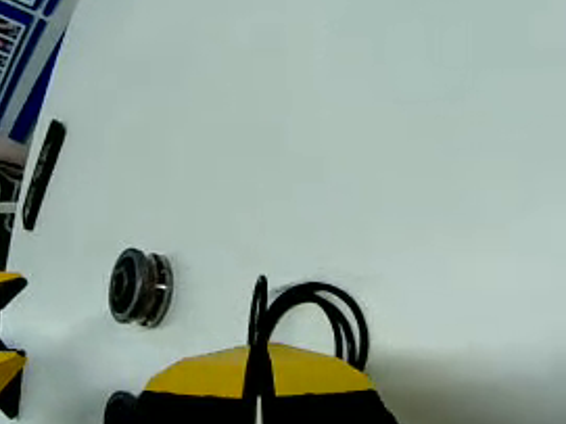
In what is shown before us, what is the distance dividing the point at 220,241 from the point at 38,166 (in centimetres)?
47.4

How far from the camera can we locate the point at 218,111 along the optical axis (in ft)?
0.761

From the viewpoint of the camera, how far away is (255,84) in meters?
0.212

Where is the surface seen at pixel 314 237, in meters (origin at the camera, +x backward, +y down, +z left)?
(-0.158, 0.009, -0.011)

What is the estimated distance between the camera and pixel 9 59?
254.9 cm

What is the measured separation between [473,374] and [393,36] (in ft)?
0.388

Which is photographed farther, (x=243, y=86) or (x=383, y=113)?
(x=243, y=86)

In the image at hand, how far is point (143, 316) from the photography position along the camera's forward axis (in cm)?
21.7

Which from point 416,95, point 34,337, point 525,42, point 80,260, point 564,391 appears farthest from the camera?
point 34,337

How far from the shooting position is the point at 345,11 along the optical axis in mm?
174

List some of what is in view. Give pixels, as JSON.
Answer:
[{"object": "thin black rubber ring", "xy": [257, 312]}]

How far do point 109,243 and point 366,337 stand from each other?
228 mm

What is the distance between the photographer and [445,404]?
0.347 feet

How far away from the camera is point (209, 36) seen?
26.8cm

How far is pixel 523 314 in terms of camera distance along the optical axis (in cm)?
9.7

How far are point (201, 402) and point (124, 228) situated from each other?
0.229m

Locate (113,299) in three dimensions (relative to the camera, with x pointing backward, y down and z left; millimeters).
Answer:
(-227, 50, 91)

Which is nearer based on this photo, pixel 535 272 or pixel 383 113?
pixel 535 272
